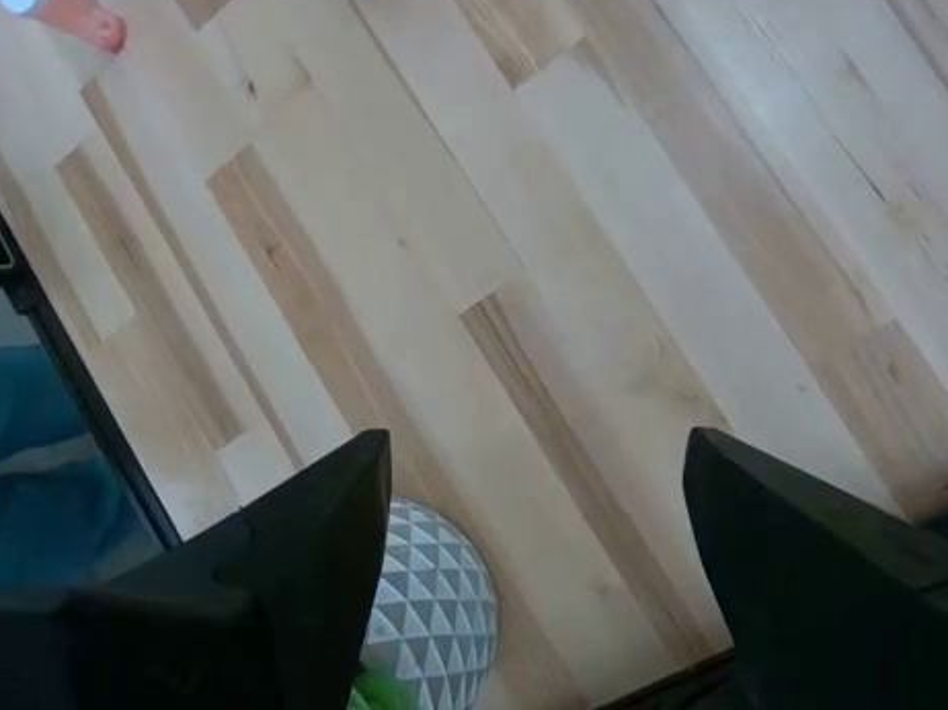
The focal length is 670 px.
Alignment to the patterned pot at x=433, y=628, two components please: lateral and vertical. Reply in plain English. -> 31 millimeters left and 155 millimeters down.
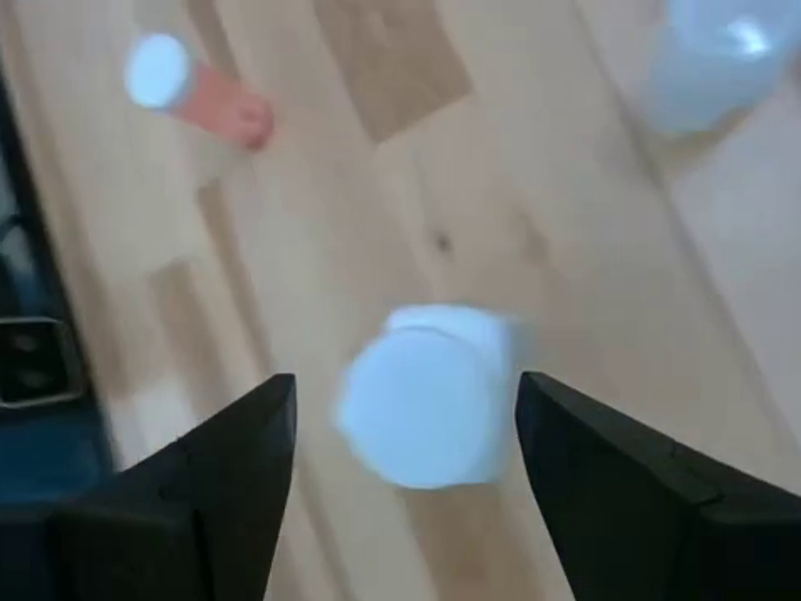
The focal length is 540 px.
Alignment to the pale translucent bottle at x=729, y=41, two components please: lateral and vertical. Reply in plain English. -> 76 millimeters right and 70 millimeters up.
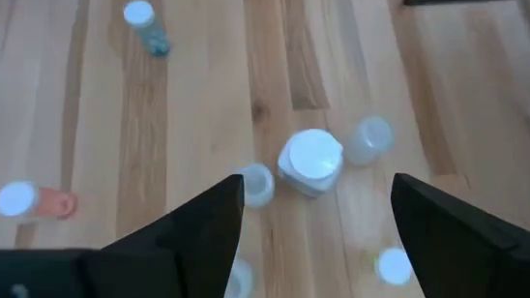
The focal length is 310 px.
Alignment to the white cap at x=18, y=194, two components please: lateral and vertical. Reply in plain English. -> 217 millimeters left and 70 millimeters down.
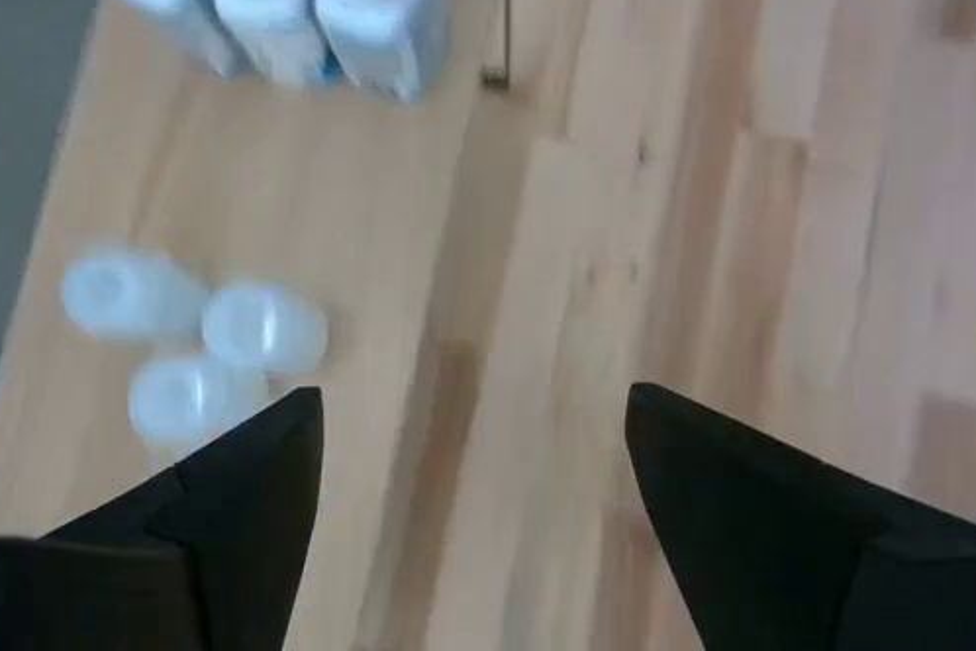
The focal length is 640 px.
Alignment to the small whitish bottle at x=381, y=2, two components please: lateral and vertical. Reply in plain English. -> 23 millimeters left and 80 millimeters up.
